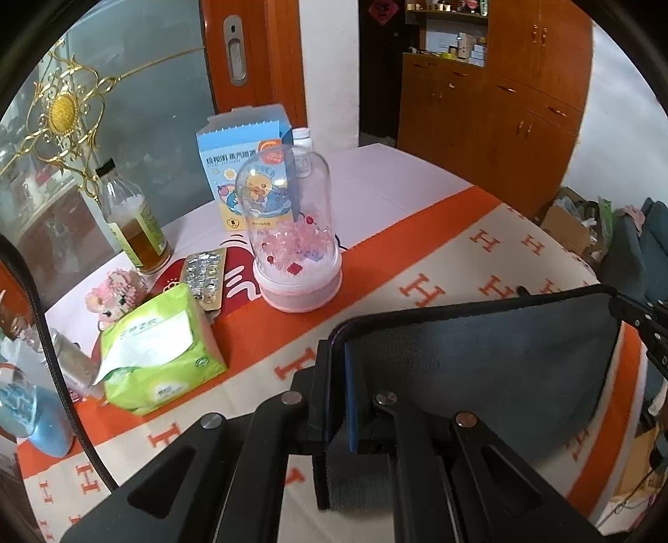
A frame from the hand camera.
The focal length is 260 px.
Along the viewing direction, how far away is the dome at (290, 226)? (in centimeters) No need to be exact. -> 23cm.
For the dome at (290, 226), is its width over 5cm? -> Yes.
